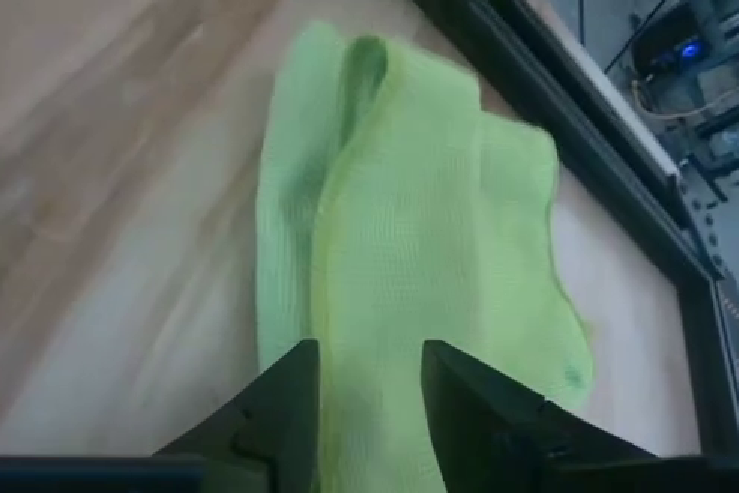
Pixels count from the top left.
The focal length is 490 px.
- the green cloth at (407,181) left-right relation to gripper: right
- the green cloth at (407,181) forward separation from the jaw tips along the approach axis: 4.5 cm
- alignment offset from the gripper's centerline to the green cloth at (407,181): right 1.3 cm and up 3.1 cm
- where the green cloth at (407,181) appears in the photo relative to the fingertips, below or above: above
